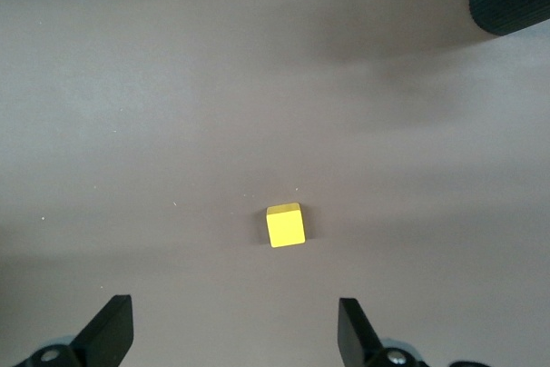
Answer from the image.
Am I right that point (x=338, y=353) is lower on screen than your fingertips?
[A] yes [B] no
[A]

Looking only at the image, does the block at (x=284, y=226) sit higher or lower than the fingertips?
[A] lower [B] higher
[B]

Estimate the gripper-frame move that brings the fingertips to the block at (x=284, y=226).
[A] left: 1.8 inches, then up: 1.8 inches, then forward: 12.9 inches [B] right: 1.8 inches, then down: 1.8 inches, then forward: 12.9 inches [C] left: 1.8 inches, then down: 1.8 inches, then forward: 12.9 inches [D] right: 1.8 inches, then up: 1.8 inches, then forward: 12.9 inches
[B]

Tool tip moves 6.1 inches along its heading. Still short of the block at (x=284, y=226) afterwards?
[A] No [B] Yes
[B]

